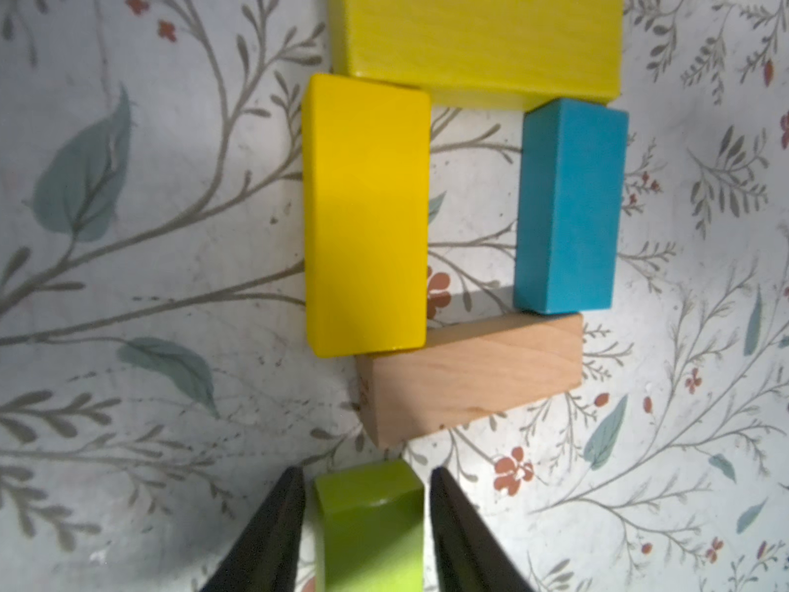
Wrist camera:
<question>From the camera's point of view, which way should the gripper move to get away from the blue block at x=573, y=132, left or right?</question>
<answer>Left</answer>
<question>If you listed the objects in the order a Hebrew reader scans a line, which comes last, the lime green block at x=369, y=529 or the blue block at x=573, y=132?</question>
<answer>The lime green block</answer>
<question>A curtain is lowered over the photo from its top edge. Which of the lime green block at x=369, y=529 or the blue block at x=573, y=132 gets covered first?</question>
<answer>The blue block</answer>
